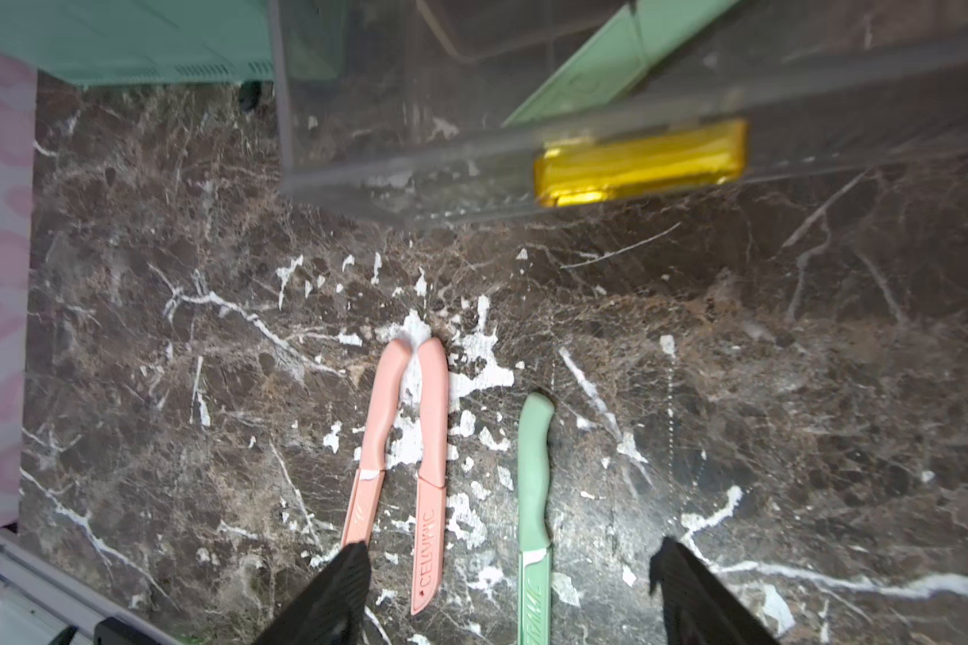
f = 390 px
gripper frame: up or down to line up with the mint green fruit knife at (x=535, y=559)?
down
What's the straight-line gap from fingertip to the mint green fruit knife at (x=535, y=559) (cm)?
around 15.3 centimetres
